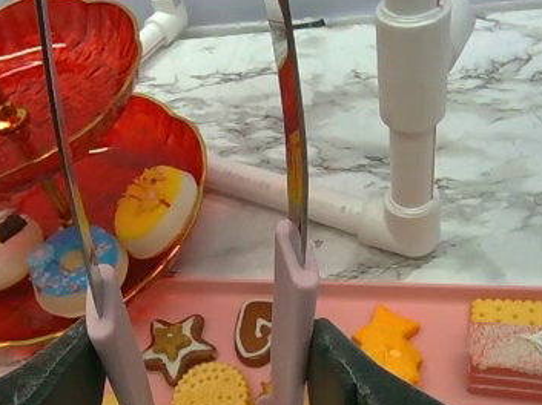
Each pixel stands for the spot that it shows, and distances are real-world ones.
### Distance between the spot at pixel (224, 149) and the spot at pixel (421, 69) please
26.0cm.

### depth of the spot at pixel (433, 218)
37.5cm.

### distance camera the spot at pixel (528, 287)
35.6cm.

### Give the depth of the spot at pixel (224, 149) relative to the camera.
52.8cm.

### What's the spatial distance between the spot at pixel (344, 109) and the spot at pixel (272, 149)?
7.3cm.

